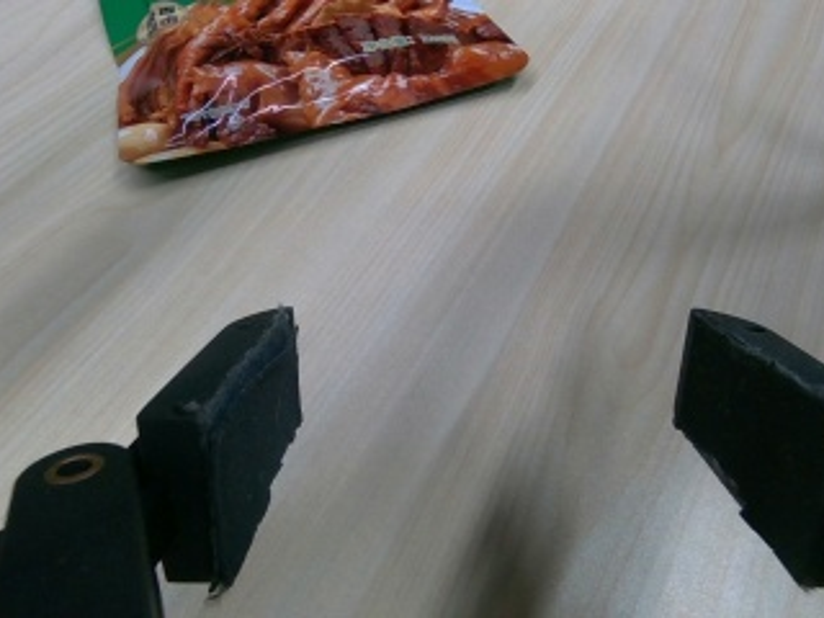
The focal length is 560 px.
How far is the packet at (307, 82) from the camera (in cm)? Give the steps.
Real size ~ 15.2 cm
Opposite edges: (119, 82), (487, 82)
Apparent size = 487 - 119 = 368 px
Depth = focal length * real size / apparent size = 560 * 15.2 / 368 = 23.1 cm
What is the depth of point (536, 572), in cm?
13.1
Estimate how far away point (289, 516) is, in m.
0.138
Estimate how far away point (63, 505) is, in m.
0.059
